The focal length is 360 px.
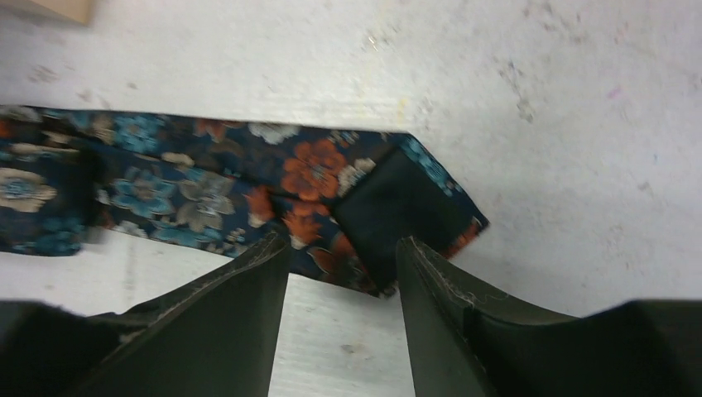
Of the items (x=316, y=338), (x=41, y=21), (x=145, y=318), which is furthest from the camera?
(x=41, y=21)

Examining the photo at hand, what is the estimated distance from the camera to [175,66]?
0.643ft

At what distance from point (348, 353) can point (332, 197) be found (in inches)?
3.20

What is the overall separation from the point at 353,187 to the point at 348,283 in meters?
0.048

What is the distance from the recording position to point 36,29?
215 mm

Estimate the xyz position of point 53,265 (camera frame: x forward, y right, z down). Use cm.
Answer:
(22.2, -18.5, 4.3)

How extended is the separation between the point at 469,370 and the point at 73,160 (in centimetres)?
21.8

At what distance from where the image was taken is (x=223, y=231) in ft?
0.617

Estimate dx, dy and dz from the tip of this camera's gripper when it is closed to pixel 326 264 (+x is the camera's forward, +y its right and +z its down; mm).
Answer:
(27, -8, 14)

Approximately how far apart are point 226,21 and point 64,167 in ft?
0.377

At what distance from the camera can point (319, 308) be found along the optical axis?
186mm

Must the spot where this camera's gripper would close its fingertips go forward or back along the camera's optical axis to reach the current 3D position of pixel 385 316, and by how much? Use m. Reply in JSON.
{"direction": "forward", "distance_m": 0.029}

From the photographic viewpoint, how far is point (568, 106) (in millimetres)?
156

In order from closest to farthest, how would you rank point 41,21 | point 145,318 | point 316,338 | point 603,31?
point 145,318, point 603,31, point 316,338, point 41,21

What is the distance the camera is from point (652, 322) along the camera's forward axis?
32mm

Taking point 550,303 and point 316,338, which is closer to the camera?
point 550,303

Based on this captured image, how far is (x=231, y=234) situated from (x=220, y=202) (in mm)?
18

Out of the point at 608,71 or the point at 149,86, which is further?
the point at 149,86

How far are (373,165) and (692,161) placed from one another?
133 millimetres

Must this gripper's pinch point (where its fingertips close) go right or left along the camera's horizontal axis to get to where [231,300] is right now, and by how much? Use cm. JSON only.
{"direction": "left", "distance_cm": 2.3}

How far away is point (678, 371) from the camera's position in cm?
2.9

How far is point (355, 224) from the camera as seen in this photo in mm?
171

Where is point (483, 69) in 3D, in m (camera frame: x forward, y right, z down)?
(0.163, 0.062, -0.058)

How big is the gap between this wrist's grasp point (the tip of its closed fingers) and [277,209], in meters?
0.047

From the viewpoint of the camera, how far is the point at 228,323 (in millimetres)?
76

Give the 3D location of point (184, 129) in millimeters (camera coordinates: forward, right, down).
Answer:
(194, -89, -37)
